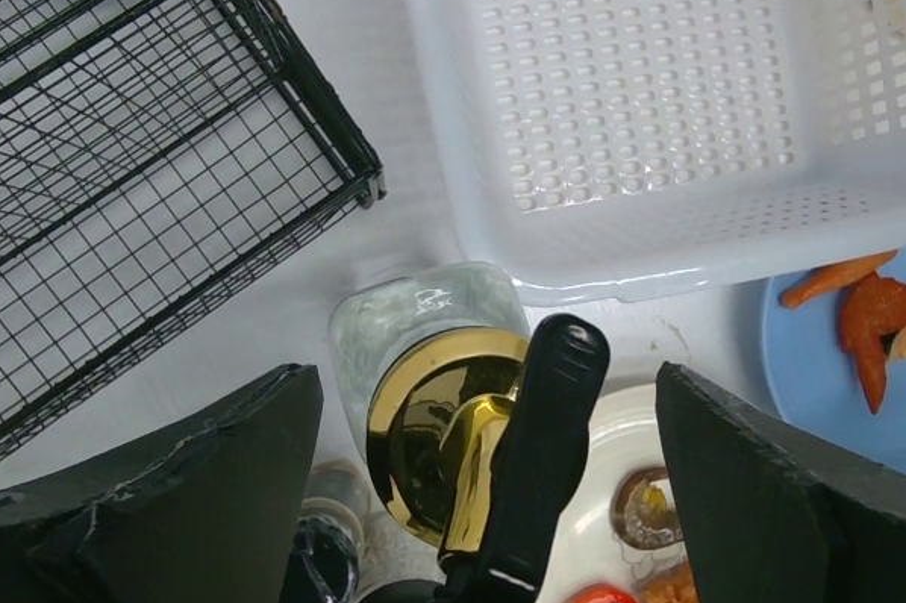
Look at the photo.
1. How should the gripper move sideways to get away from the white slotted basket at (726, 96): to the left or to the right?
Left.
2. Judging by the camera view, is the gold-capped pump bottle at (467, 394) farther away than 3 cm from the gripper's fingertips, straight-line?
Yes.
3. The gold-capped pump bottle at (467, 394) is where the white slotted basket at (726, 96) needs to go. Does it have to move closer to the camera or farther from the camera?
Closer.
